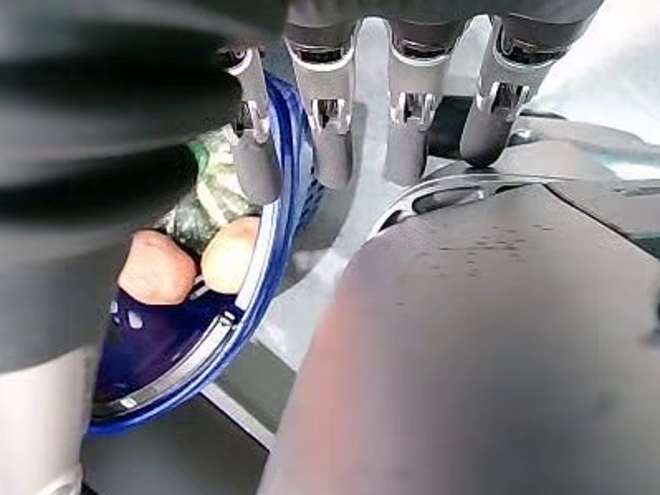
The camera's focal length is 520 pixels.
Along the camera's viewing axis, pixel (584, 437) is 5.9 cm out.
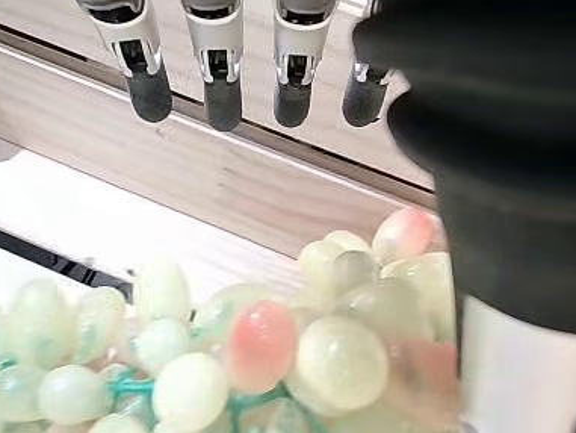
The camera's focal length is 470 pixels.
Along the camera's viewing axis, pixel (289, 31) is 14.9 cm out.
